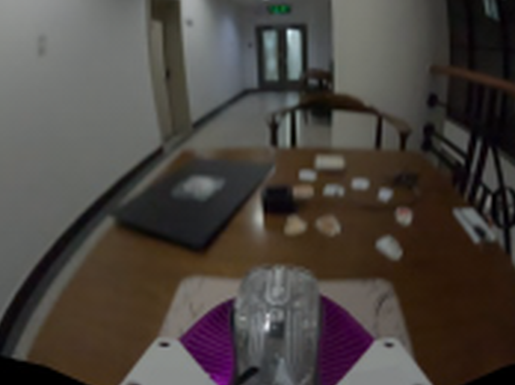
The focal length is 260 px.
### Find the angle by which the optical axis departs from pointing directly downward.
61°

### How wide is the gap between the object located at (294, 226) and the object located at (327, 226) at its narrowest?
1.9 centimetres

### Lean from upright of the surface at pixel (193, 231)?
89°

